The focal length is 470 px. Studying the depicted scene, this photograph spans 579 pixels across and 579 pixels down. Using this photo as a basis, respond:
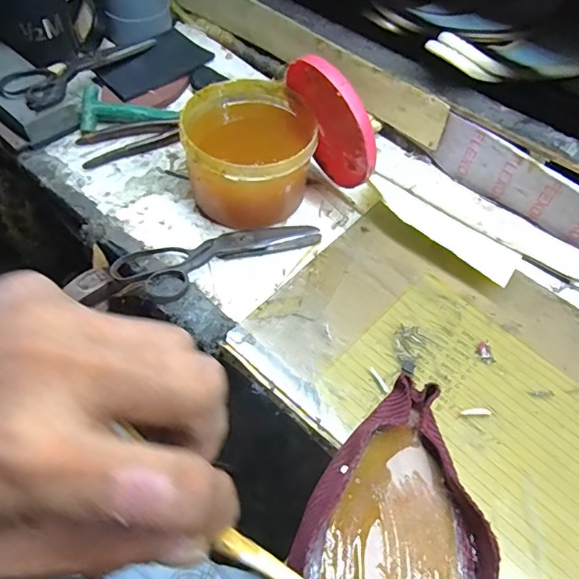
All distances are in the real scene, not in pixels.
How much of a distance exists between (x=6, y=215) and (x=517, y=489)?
625mm

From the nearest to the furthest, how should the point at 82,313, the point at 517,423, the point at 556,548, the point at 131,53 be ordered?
the point at 82,313 < the point at 556,548 < the point at 517,423 < the point at 131,53

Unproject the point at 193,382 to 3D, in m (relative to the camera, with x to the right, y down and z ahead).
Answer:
(-0.030, 0.029, 0.146)

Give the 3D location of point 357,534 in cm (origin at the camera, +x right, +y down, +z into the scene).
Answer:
(3.1, 11.1, 21.3)

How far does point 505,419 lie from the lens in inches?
13.82

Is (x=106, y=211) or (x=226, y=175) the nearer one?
(x=226, y=175)

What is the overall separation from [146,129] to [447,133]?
0.318 metres

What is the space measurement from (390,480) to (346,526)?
0.036 metres

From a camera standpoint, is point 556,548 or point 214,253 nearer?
point 556,548

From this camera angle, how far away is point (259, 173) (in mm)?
388

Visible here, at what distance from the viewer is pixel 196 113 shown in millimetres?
432

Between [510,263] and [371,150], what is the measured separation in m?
0.168

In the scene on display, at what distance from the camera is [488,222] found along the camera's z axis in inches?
18.06

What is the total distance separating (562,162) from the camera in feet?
1.335

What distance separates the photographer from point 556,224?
0.451 meters

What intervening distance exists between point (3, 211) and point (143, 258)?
0.295 meters

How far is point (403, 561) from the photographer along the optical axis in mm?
211

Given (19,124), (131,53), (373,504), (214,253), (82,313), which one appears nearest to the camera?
(82,313)

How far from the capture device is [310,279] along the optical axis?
16.15 inches

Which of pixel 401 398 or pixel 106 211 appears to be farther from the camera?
pixel 106 211

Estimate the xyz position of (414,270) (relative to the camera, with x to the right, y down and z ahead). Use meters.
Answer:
(0.113, -0.017, 0.424)

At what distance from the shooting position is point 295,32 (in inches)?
20.43

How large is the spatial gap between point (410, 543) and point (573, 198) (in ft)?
1.121
